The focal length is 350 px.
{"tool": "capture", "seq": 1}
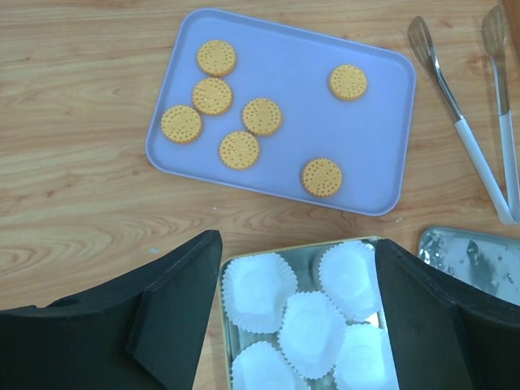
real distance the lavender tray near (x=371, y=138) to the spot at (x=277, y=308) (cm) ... 23.5
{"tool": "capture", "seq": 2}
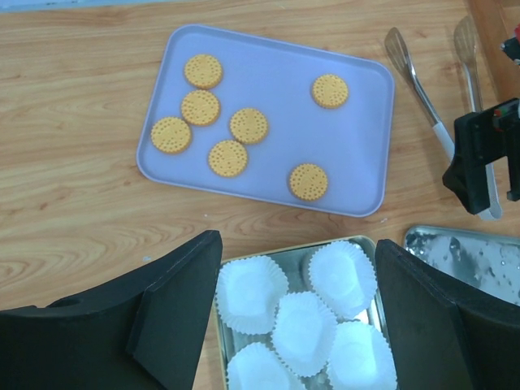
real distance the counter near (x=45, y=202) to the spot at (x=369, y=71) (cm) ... 44.3
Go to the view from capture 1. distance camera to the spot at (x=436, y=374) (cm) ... 7.8
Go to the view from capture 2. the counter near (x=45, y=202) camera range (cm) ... 43.6
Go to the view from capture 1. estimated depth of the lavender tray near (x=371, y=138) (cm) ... 43.1
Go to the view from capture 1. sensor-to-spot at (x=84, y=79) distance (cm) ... 45.4
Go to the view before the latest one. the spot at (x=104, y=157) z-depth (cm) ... 43.4
